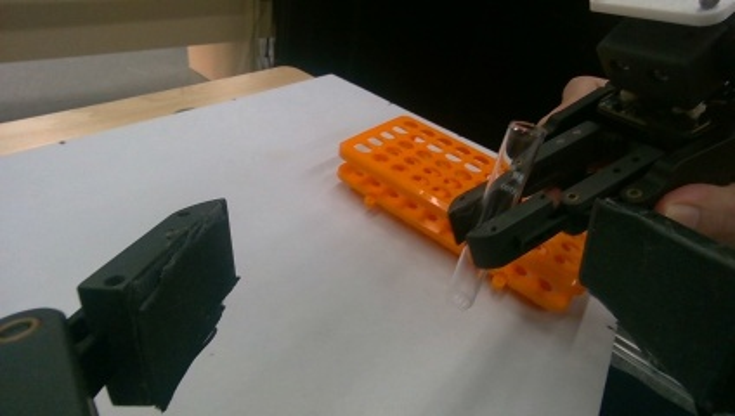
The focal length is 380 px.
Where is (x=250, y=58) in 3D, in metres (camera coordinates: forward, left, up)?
(1.799, 0.553, 0.716)

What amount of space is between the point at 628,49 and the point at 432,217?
21.2 cm

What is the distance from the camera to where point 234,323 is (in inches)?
9.79

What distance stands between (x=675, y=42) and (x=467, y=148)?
0.26m

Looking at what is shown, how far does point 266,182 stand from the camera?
1.228 feet

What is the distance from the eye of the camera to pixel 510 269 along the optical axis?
0.30m

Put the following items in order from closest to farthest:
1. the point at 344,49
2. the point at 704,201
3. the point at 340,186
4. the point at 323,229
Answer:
the point at 704,201
the point at 323,229
the point at 340,186
the point at 344,49

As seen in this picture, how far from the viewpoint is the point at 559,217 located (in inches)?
6.38

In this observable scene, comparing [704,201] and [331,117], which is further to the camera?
[331,117]

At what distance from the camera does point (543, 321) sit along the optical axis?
298 mm

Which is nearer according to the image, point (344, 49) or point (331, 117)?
point (331, 117)

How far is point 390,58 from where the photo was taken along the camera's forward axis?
51.14 inches

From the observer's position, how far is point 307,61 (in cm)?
147.6

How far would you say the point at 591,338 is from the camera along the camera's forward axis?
293 millimetres

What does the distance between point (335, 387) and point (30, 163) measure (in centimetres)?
33.3

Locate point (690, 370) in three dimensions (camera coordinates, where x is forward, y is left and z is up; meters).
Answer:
(0.068, -0.060, -0.030)

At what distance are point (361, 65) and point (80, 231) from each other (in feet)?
4.14

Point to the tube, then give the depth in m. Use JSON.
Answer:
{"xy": [496, 207], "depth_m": 0.170}
